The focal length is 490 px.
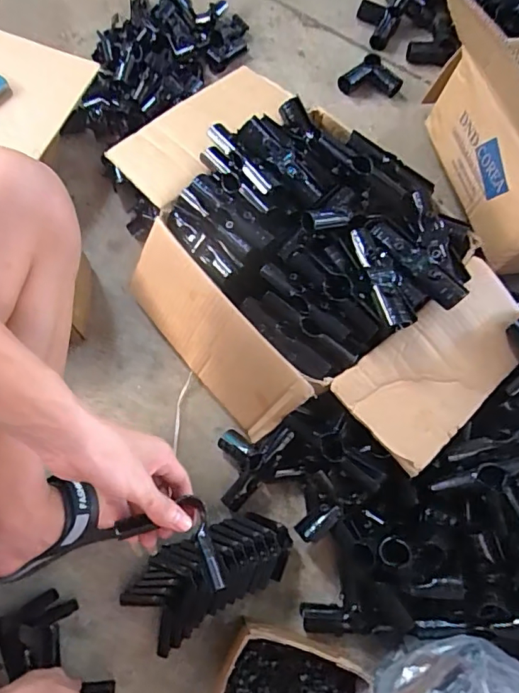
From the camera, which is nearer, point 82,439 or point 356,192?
point 82,439

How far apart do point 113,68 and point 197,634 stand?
899 millimetres

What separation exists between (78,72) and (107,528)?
0.658 m

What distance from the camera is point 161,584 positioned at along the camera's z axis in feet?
1.950

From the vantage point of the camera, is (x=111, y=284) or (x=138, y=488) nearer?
(x=138, y=488)

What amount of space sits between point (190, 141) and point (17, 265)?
34.8cm

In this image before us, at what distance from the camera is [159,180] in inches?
25.56

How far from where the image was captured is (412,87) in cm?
94.8

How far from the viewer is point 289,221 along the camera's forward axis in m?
0.611

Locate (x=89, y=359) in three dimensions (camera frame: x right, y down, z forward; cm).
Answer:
(-25.5, 2.0, 70.8)

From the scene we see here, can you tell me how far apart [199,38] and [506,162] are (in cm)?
57.0

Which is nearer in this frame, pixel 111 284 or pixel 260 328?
pixel 260 328

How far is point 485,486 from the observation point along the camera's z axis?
1.932ft

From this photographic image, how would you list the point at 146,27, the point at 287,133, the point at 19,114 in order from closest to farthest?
the point at 287,133
the point at 19,114
the point at 146,27

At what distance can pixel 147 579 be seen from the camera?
59.8 cm

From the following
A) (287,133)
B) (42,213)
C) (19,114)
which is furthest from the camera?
(19,114)

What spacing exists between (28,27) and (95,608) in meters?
1.043

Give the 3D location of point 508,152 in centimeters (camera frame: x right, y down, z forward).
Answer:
(32.1, -25.5, 68.7)

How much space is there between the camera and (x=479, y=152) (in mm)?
737

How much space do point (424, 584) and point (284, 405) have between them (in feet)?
0.811

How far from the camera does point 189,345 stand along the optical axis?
674mm

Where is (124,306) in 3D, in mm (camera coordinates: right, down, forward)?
(-211, -62, 743)

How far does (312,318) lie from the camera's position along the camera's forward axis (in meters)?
0.592
